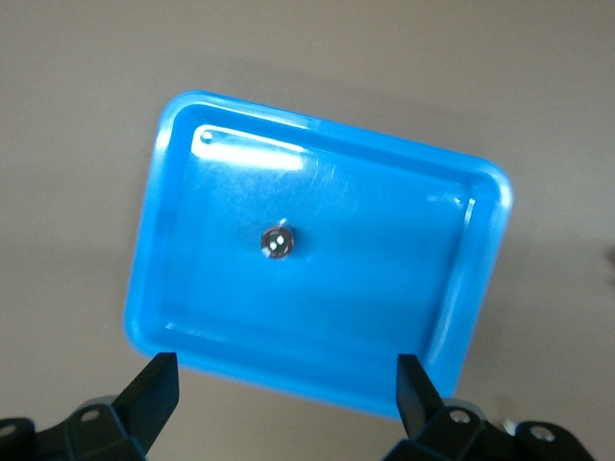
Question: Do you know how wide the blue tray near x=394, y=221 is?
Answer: 33.1 centimetres

